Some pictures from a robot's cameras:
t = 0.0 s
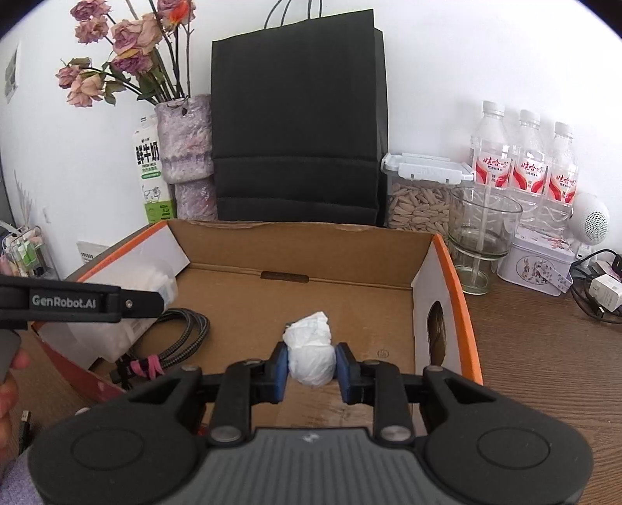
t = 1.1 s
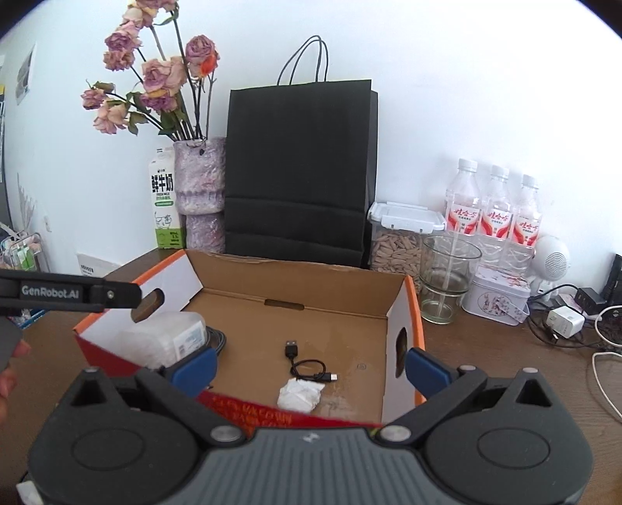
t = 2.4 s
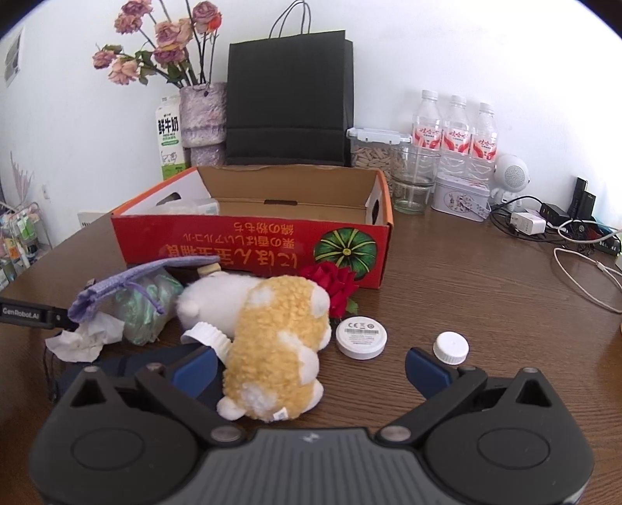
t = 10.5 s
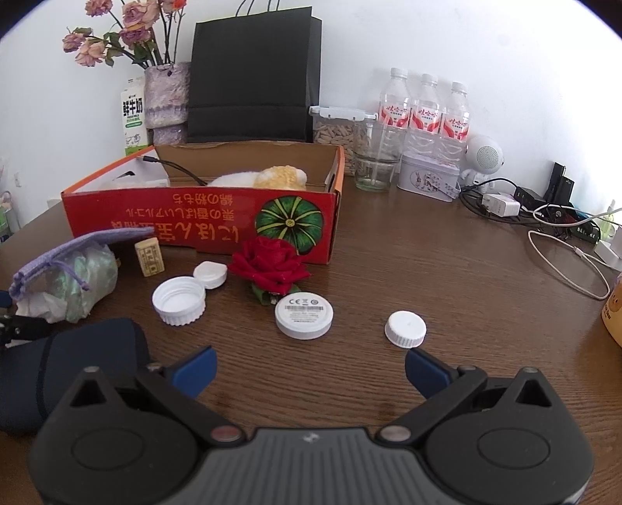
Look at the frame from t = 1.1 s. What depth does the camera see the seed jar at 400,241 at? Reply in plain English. The camera is 42.6 cm from the seed jar at 400,241.
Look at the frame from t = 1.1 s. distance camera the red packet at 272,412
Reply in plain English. Depth: 17.9 cm.
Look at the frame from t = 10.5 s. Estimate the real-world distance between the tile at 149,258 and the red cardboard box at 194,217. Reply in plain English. 5.7 cm or so.
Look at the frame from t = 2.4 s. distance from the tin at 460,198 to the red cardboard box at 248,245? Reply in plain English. Around 39.6 cm, point to point.
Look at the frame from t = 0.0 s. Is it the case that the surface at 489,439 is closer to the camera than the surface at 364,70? yes
